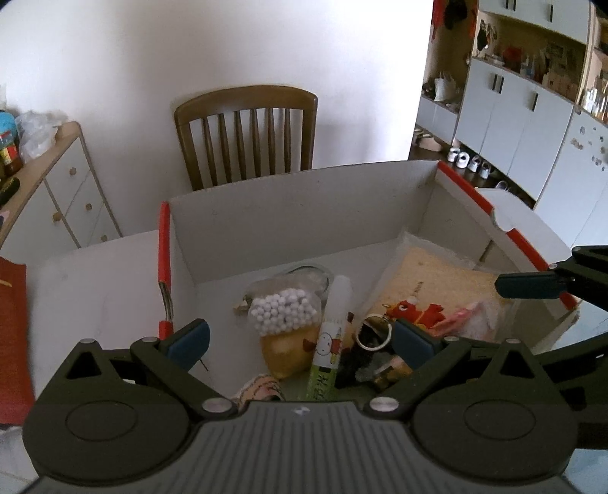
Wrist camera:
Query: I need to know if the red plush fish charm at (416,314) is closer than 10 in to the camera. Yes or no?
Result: yes
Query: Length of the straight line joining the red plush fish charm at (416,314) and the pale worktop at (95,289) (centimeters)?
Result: around 33.8 cm
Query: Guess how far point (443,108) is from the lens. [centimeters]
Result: around 212.4 cm
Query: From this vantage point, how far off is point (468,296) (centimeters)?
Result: around 18.5 cm
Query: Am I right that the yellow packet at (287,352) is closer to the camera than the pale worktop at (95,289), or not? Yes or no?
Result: yes
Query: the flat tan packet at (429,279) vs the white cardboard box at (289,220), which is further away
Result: the white cardboard box
